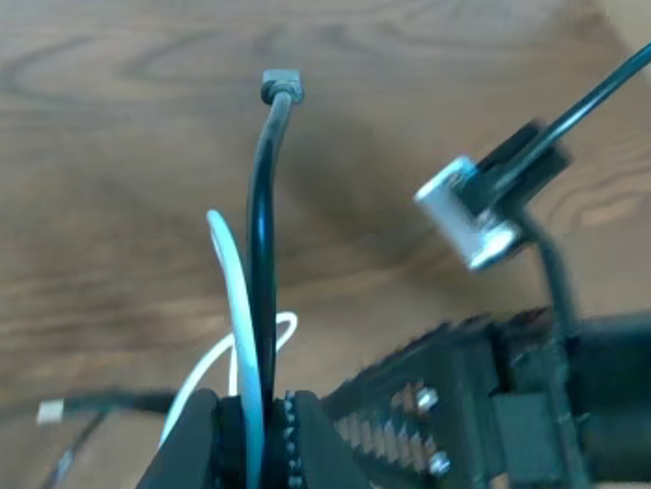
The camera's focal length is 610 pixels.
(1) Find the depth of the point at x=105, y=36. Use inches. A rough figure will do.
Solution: 20 inches
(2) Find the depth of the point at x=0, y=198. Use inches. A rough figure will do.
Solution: 17 inches
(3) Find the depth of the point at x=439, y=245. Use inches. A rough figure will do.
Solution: 23 inches
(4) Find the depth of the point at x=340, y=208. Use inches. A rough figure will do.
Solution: 21 inches
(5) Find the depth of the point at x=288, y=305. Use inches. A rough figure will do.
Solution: 19 inches
